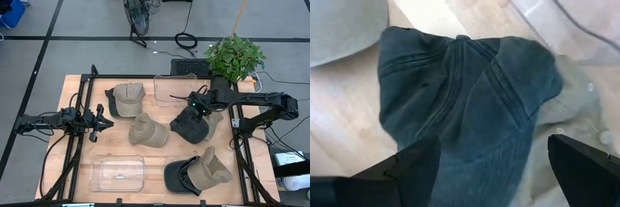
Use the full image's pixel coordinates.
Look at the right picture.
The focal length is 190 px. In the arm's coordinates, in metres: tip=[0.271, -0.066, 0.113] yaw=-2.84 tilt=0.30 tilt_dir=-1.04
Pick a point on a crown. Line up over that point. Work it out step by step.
Crown: at (469, 99)
Where the gripper would land: (493, 126)
Gap right in the picture ≈ -0.019 m
Gap up in the picture ≈ 0.022 m
Picture right, in the arm's axes = (cos(yaw), sin(yaw)) = (cos(-2.84), sin(-2.84)) = (-0.955, -0.297)
Picture up, in the arm's axes = (-sin(yaw), cos(yaw)) = (0.297, -0.955)
Move = gap right · picture right + gap up · picture up = -0.019 · (-0.955, -0.297) + 0.022 · (0.297, -0.955) = (0.025, -0.015) m
Goal = tip + move = (0.271, -0.066) + (0.025, -0.015) = (0.296, -0.081) m
Length of the move = √(0.025² + (-0.015)²) = 0.029 m
Lined up before moving (within 0.02 m)? 0.029 ≥ 0.02, so no
